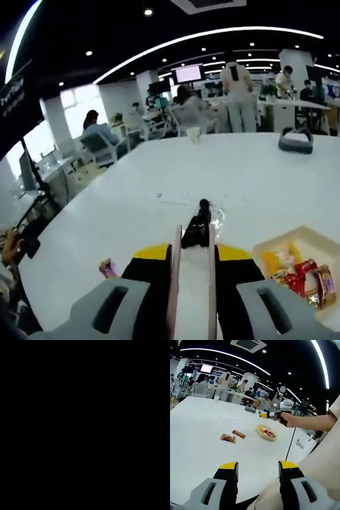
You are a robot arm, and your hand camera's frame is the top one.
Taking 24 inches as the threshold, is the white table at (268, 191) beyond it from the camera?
Nope
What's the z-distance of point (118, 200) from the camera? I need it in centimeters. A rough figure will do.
52 centimeters
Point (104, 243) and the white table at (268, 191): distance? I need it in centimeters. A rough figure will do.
48 centimeters
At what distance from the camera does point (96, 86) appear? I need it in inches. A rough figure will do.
172 inches
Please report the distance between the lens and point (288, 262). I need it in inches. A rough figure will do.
6 inches
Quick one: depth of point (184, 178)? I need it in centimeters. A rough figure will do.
53 centimeters
